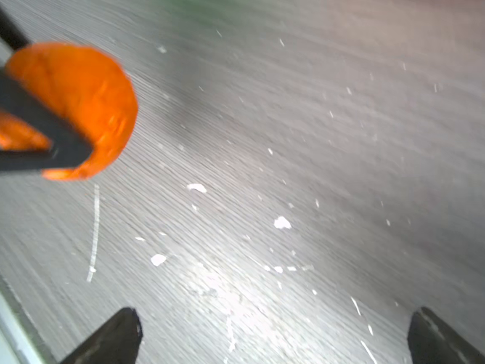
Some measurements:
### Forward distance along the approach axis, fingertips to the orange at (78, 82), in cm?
7.3cm forward.

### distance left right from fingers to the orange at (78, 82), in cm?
About 9.6cm to the left.

